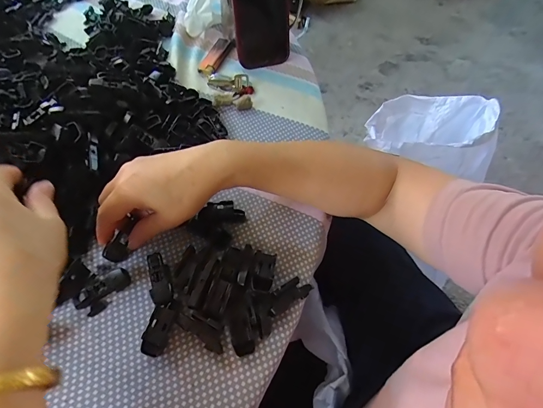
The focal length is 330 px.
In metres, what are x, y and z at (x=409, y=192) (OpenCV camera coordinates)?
(0.136, -0.011, 0.324)

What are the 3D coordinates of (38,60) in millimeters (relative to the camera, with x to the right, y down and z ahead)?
(-328, -202, 460)

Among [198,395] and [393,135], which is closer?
[198,395]

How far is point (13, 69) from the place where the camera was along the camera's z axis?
1.389 ft

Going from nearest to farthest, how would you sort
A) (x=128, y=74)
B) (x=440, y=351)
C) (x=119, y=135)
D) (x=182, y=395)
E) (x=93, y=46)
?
1. (x=182, y=395)
2. (x=440, y=351)
3. (x=119, y=135)
4. (x=128, y=74)
5. (x=93, y=46)

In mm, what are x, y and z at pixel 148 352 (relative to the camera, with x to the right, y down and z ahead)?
(-99, 119, 264)

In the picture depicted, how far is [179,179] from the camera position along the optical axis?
26.4cm

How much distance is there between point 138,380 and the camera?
260 millimetres

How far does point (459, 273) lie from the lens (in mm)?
293

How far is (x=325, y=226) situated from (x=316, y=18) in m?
1.931

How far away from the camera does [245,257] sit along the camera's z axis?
0.306 meters

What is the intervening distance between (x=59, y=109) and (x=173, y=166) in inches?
6.08

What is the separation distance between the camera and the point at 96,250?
1.028 ft

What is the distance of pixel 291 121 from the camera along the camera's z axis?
16.34 inches

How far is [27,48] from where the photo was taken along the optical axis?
450mm

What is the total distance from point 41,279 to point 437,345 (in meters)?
0.319

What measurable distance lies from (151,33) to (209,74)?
11.7cm

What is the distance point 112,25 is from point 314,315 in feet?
1.799

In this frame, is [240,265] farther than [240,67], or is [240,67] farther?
[240,67]

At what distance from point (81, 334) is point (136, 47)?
375 millimetres

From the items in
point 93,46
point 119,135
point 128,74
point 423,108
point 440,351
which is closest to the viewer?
point 440,351

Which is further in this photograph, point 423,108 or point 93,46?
point 423,108

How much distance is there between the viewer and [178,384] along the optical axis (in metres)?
0.260
